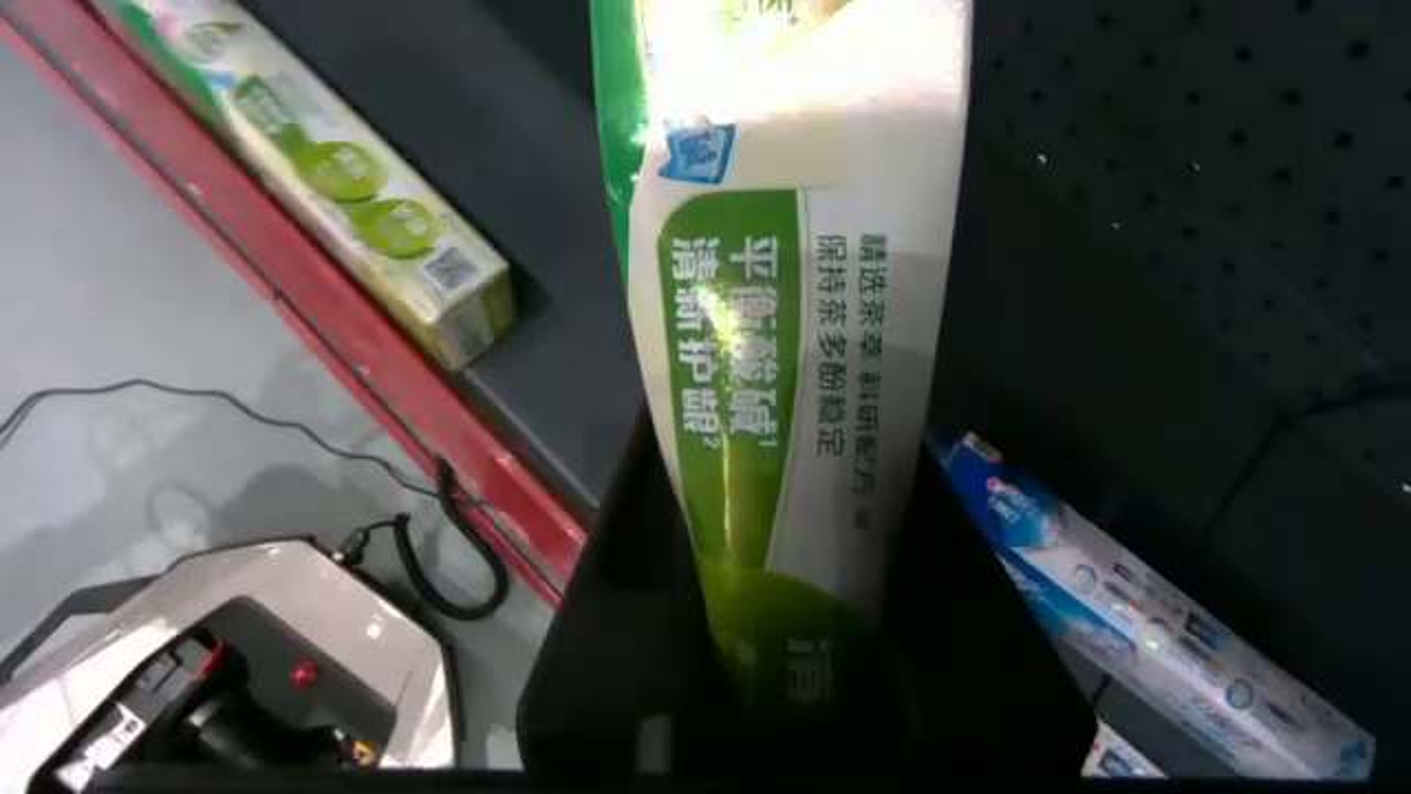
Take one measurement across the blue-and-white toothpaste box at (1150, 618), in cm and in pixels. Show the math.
Real size ≈ 4.2 cm
Endpoints: (1110, 673), (1174, 588)
Size in the image = √((1174 − 1110)² + (673 − 588)²) = 106 px
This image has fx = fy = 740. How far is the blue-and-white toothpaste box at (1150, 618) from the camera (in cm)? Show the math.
Depth = focal length × real size / size in the image = 740 × 4.2 / 106 = 29.3 cm
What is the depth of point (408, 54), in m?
0.362
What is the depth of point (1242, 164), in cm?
32.0
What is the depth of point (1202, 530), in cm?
35.1
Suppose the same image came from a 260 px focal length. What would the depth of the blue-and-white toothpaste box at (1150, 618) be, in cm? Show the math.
Depth = focal length × real size / size in the image = 260 × 4.2 / 106 = 10.3 cm
